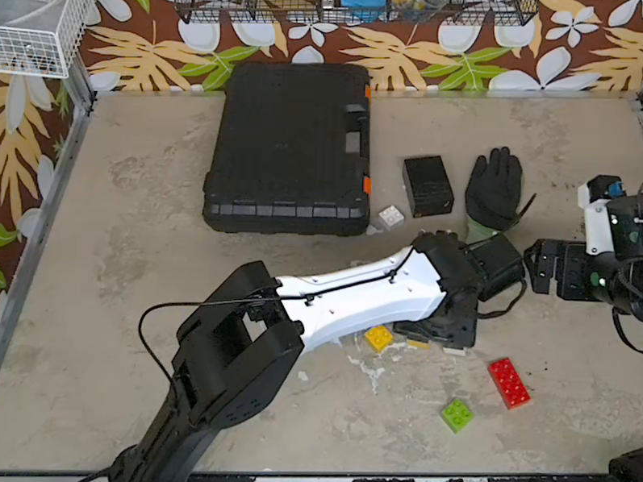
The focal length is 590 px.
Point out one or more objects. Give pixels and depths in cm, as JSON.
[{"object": "yellow lego brick", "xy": [379, 338], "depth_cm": 88.8}, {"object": "red lego brick", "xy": [512, 388], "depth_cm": 84.5}, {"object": "lime green lego brick", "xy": [457, 417], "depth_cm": 81.9}, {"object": "black green work glove", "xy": [493, 185], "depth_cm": 107.1}, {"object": "small black battery box", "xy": [432, 193], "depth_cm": 101.8}]
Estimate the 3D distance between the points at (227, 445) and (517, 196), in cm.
62.4
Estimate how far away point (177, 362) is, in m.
0.548
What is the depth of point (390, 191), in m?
1.087
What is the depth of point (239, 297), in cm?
51.4
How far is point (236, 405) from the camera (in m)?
0.488
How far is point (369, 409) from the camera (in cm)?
84.3
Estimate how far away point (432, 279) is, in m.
0.598
